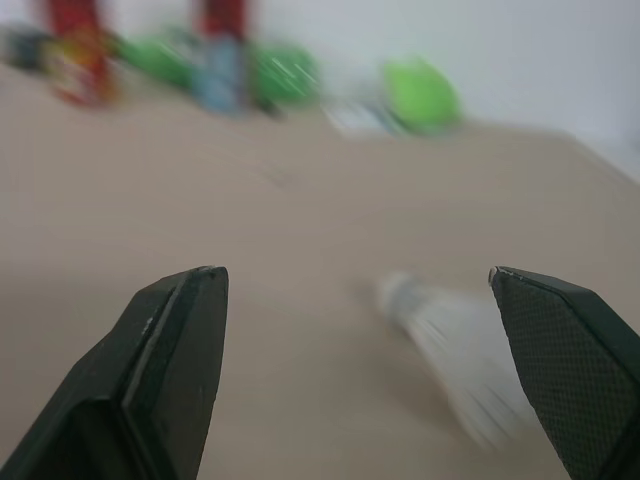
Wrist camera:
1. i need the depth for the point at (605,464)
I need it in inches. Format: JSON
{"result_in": 2.5}
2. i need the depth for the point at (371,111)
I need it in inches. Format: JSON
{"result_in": 19.7}
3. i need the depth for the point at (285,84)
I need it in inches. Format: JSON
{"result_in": 19.9}
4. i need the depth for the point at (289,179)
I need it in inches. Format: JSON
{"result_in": 12.9}
